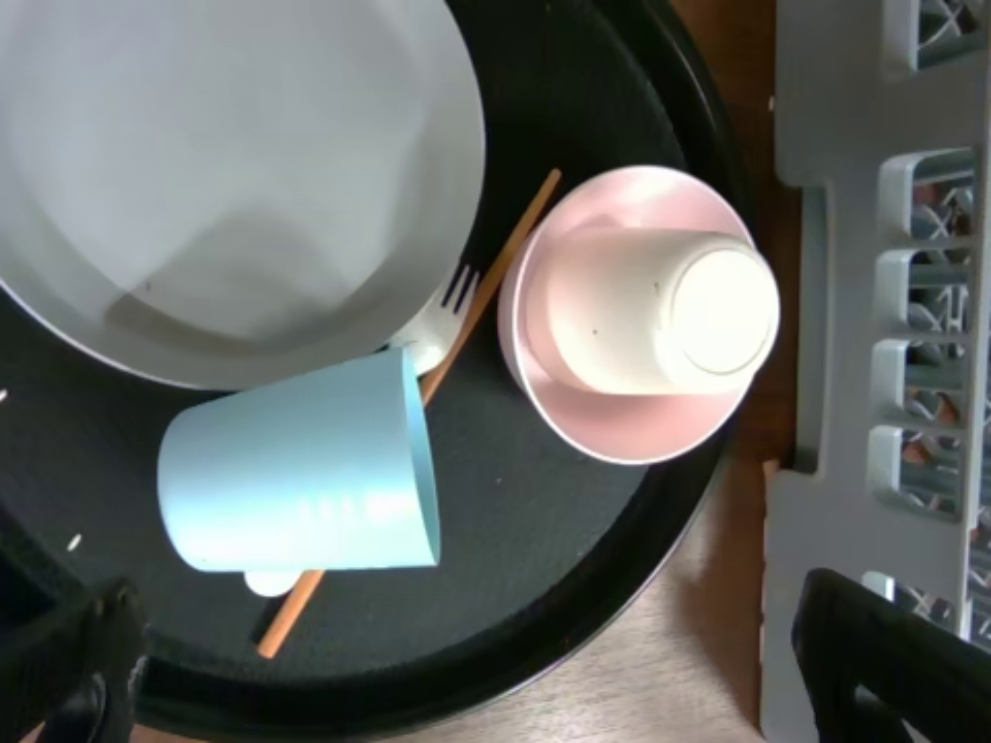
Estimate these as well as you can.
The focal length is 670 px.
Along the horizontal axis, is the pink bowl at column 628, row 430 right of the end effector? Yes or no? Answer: yes
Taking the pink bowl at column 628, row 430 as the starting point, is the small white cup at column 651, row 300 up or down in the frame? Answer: up
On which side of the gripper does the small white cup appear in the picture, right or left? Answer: right
